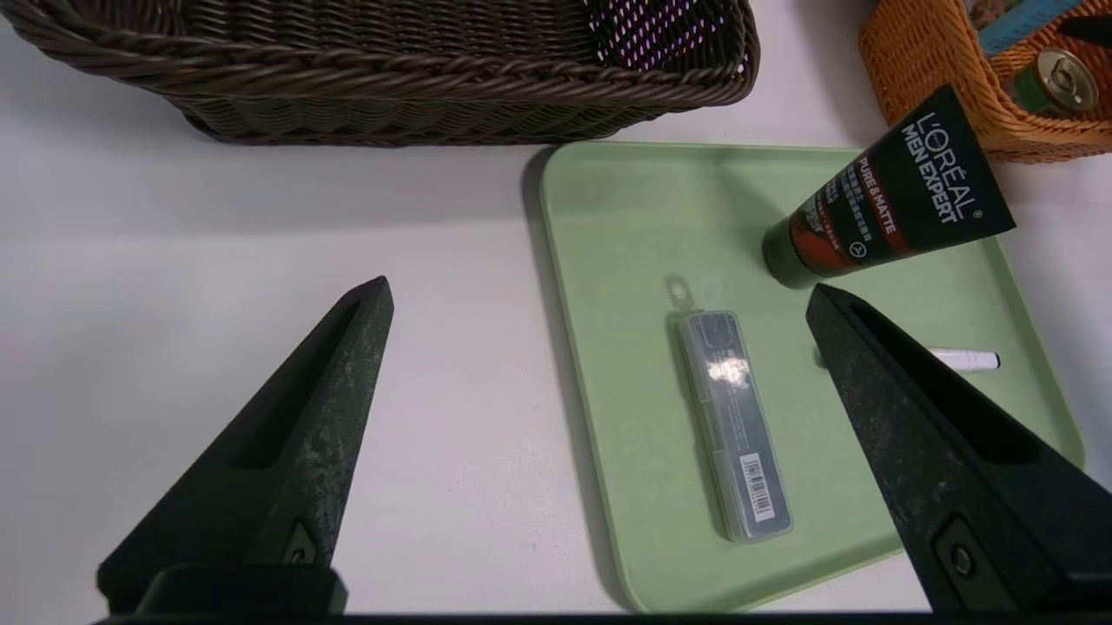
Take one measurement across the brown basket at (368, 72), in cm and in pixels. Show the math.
Physical span ≈ 26.6 cm
Edges: (89, 72), (756, 72)
Span in the image = 756 - 89 = 667 px
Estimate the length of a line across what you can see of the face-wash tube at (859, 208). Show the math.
Physical span ≈ 12.6 cm
Edges: (762, 252), (982, 155)
Span in the image = √((982 - 762)² + (252 - 155)²) = 240 px
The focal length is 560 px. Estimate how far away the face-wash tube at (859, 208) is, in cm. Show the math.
Distance from the camera = focal length · physical span / span in the image = 560 · 12.6 / 240 = 29.4 cm
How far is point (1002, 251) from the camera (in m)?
0.439
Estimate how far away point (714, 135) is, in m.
0.390
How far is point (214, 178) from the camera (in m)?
0.268
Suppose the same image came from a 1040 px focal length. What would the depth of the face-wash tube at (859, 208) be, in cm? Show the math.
Distance from the camera = focal length · physical span / span in the image = 1040 · 12.6 / 240 = 54.6 cm
